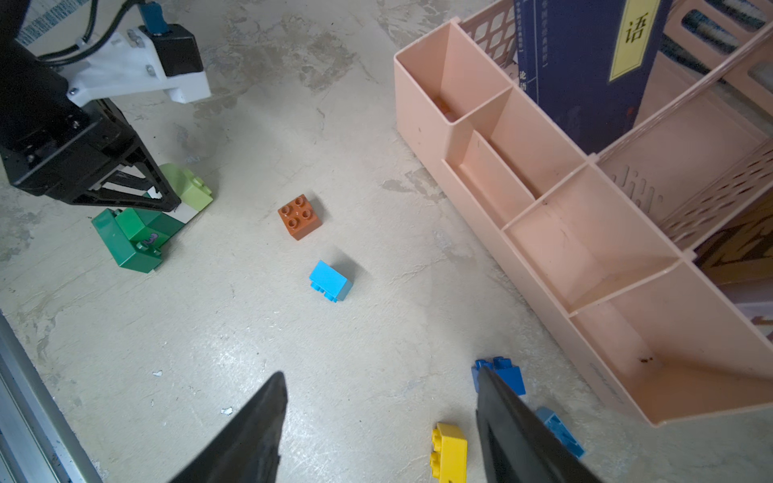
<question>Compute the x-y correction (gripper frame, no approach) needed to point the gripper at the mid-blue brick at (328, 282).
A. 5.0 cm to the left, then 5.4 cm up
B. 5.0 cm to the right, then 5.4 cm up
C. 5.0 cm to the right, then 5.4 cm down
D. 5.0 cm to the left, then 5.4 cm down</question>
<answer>D. 5.0 cm to the left, then 5.4 cm down</answer>
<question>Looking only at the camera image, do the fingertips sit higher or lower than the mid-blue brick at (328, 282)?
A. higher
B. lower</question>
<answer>B. lower</answer>
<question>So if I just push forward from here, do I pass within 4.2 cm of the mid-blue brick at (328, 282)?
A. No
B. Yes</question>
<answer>A. No</answer>
